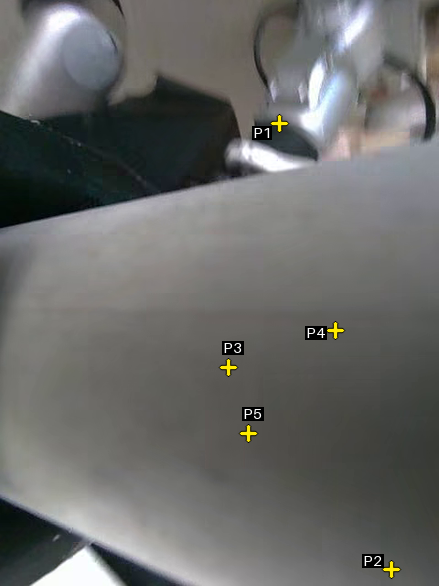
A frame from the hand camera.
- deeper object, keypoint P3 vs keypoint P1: Keypoint P1.
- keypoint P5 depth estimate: 44 mm.
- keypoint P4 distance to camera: 42 mm.
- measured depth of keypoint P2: 38 mm.
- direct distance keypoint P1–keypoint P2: 254 mm.
